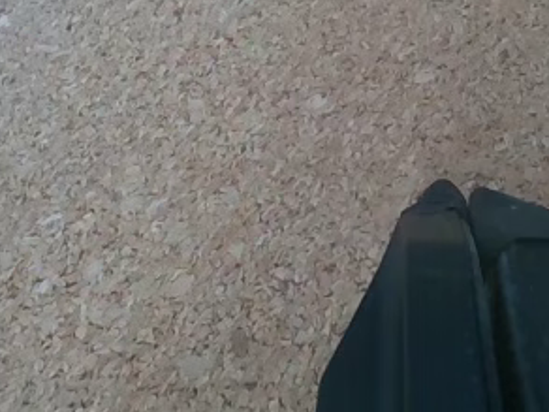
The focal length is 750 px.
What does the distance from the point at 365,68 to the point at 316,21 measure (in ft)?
0.058

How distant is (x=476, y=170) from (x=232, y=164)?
0.042 metres

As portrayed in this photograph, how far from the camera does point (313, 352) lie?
104 millimetres

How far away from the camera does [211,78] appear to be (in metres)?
0.141

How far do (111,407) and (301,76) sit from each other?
6.2 cm

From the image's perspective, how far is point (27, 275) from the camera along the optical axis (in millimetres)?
130

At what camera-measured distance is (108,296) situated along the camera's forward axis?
12.2cm

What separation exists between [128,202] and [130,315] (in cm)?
2.2

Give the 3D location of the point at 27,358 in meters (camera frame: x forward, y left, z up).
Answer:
(0.121, 0.036, -0.023)

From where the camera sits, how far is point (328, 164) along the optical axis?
0.394 feet

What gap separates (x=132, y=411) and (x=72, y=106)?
0.066 metres

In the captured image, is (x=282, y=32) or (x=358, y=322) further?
(x=282, y=32)

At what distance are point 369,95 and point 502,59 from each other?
2.3cm

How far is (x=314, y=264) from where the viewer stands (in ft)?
0.364

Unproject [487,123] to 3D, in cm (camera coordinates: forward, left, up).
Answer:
(11.3, -3.4, 1.3)

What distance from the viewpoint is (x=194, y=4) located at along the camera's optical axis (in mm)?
155

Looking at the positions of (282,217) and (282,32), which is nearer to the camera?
(282,217)

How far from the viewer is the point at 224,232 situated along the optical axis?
0.395 ft

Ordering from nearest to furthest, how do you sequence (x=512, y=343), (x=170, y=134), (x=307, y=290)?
(x=512, y=343), (x=307, y=290), (x=170, y=134)

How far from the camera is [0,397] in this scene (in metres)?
0.119

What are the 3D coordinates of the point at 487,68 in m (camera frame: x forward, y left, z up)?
(0.119, -0.036, 0.023)

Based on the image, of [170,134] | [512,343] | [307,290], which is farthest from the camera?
[170,134]

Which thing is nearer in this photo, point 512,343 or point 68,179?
point 512,343
